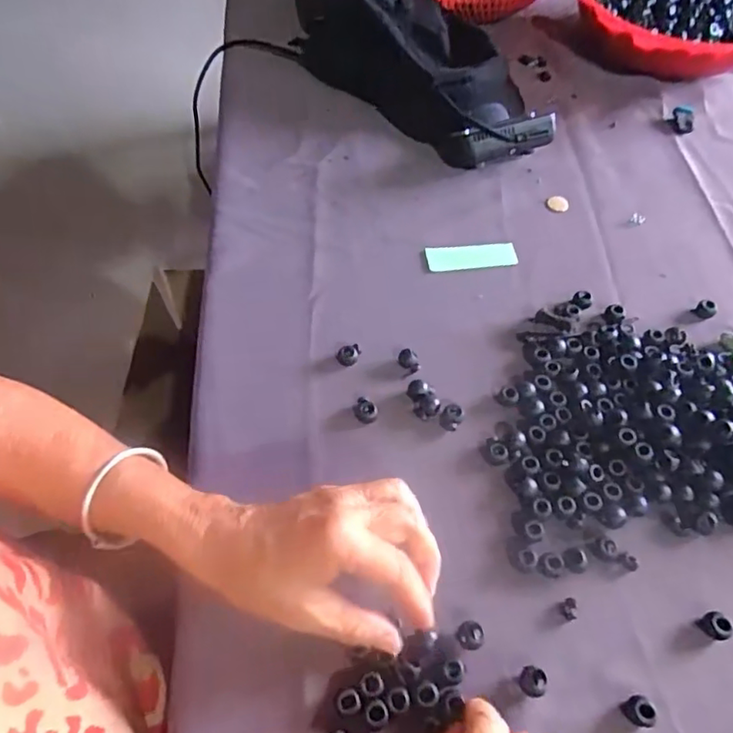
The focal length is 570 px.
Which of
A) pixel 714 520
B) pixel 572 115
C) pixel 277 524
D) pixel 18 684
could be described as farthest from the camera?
pixel 572 115

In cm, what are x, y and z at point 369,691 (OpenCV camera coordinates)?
(0.1, 18.1, 32.2)

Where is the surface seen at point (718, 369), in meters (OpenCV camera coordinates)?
(0.258, 0.001, 0.420)

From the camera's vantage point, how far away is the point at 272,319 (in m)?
0.460

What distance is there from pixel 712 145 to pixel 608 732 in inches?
21.45

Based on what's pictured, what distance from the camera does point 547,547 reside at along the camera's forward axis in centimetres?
36.7

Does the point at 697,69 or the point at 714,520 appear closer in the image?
the point at 714,520

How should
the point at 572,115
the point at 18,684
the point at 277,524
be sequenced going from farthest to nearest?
the point at 572,115, the point at 277,524, the point at 18,684

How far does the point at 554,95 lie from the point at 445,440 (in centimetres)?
43.3

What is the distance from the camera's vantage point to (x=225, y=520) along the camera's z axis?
0.310 metres

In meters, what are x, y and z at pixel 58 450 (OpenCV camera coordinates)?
(-0.173, 0.047, 0.321)

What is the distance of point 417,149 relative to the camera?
1.877 ft

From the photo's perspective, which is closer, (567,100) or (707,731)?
(707,731)

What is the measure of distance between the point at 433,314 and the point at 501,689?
0.875 ft

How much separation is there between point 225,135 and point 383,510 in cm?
43.5

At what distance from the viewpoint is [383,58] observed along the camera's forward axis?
582 mm

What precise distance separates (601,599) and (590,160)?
410 mm

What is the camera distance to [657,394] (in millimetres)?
409

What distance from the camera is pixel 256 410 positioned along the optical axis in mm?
419

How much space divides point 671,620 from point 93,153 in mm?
1558

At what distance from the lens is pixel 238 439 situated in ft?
1.336

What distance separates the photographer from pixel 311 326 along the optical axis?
0.460 metres

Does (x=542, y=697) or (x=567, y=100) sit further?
(x=567, y=100)
